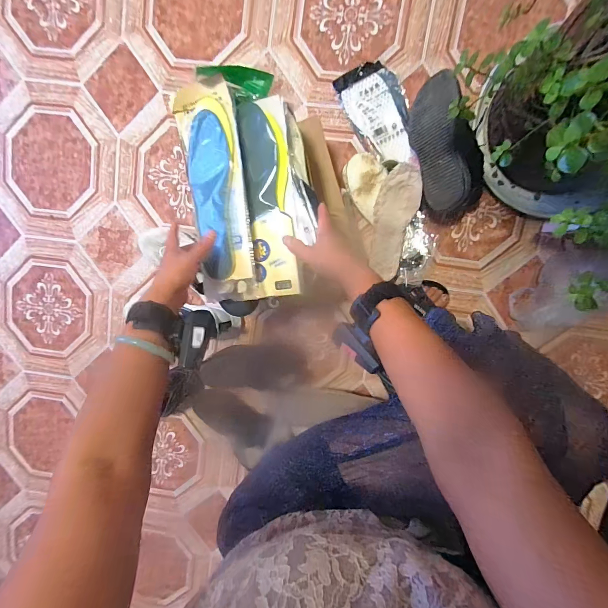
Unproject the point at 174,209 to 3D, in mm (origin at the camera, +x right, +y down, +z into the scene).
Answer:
(-303, -222, 734)

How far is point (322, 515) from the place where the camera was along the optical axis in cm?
33.7

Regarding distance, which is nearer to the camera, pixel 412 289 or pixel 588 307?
pixel 588 307

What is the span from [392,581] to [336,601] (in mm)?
38

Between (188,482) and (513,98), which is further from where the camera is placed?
(188,482)

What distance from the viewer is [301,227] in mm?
467

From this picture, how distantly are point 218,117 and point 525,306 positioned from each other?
728 millimetres

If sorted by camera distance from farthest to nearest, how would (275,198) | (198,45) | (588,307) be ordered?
1. (198,45)
2. (275,198)
3. (588,307)

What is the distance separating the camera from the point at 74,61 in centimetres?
69.2

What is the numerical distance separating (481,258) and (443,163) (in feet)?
0.796

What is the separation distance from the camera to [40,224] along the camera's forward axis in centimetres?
75.6

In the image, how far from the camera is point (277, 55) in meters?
0.668

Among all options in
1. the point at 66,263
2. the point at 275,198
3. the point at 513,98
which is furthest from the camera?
the point at 66,263

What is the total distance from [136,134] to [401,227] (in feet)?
2.057

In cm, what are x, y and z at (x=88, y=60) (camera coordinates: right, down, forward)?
(-47.4, -53.6, 69.0)

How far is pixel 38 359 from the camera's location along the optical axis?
32.49 inches

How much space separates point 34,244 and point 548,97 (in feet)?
3.359

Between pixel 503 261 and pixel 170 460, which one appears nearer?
pixel 503 261

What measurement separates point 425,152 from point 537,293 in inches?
15.79

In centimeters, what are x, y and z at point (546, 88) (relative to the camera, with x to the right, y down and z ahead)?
(26.1, -23.2, 33.8)

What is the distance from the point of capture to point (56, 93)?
70.5cm

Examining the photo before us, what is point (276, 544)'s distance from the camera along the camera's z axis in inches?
8.76

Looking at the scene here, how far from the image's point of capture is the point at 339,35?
25.76 inches
